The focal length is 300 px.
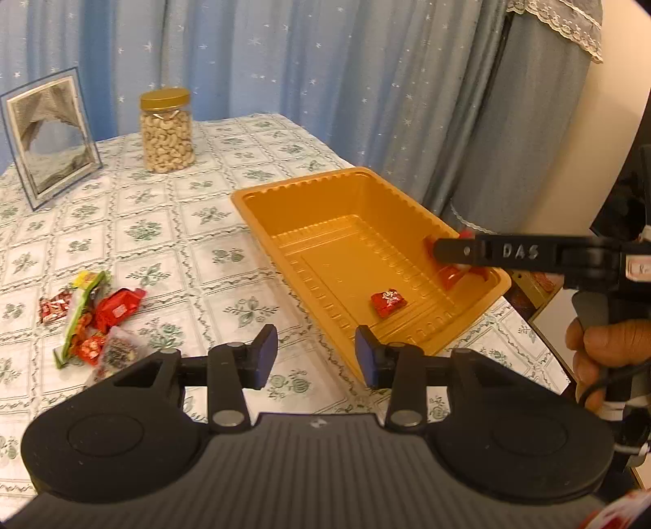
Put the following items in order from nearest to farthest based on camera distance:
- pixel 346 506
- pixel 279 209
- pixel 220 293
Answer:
1. pixel 346 506
2. pixel 220 293
3. pixel 279 209

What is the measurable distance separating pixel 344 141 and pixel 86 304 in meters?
0.950

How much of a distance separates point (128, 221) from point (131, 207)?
0.116 ft

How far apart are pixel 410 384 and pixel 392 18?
102.2cm

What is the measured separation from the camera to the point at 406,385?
7.5 cm

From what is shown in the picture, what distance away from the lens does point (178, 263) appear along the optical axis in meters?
0.328

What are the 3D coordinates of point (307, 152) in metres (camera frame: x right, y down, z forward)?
(-0.019, -0.208, 0.580)

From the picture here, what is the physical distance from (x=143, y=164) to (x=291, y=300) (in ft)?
1.364

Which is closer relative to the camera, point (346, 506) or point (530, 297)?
point (346, 506)

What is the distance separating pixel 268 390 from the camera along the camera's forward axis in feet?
0.773

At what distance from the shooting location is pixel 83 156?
40.9cm

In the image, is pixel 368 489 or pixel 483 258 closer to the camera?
pixel 368 489

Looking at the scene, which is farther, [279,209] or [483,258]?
[279,209]

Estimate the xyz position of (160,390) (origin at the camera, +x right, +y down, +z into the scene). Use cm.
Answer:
(-4.2, 3.6, 6.9)

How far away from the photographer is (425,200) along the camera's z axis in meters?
1.432

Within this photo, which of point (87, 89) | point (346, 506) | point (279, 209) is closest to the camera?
point (346, 506)

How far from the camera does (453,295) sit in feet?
1.096

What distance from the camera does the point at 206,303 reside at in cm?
29.3

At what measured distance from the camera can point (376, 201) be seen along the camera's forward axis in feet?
1.358

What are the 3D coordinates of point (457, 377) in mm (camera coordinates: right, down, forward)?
(41, 35, 78)

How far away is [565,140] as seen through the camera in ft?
3.238

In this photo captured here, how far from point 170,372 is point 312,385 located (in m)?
0.188

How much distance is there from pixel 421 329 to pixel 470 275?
0.282ft
